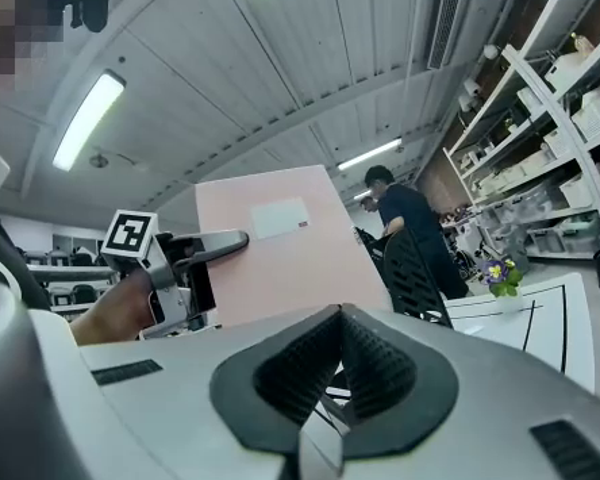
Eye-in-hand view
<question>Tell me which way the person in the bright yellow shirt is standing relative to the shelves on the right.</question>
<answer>The shirt is dark, not yellow; they're left of the shelves.</answer>
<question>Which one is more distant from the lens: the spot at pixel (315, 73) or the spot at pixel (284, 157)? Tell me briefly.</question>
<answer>It's the spot at pixel (284, 157).</answer>
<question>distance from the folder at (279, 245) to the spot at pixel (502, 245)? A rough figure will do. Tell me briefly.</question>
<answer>Around 3.1 metres, point to point.</answer>
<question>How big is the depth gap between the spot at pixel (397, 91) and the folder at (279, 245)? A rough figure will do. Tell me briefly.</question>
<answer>Around 2.0 metres, I think.</answer>
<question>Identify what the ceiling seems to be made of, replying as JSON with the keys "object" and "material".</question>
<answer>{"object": "ceiling", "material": "metal panels"}</answer>
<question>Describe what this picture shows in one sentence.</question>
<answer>A gripper's-eye view of a workshop-like room shows another gripper with a black-and-white marker cube beside a flat pink item, with people and storage shelves in the background.</answer>
